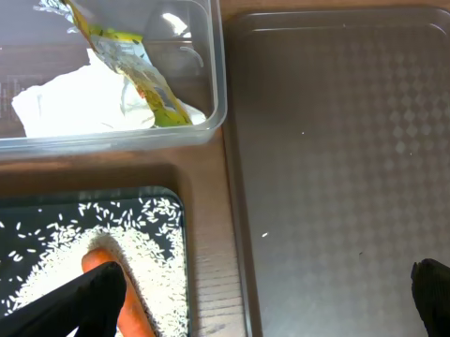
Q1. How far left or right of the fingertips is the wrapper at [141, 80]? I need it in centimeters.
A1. 11.2 left

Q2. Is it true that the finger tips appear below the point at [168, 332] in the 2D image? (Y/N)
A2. N

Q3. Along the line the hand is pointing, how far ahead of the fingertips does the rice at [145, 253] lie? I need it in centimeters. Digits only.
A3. 15.8

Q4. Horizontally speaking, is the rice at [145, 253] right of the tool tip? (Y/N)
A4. N

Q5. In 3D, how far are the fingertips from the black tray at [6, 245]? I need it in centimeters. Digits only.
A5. 30.7

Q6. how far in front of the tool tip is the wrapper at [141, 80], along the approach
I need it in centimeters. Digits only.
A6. 20.2

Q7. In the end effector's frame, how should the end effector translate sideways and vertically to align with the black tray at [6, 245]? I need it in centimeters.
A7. 24.4 left and 11.5 down

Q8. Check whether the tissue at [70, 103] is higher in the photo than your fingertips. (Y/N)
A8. Y

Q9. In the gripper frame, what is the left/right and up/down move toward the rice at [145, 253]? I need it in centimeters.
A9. 12.0 left and 13.2 down

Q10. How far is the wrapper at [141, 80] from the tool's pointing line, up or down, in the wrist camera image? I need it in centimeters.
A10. 2.5 up

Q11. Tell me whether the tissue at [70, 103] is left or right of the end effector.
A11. left

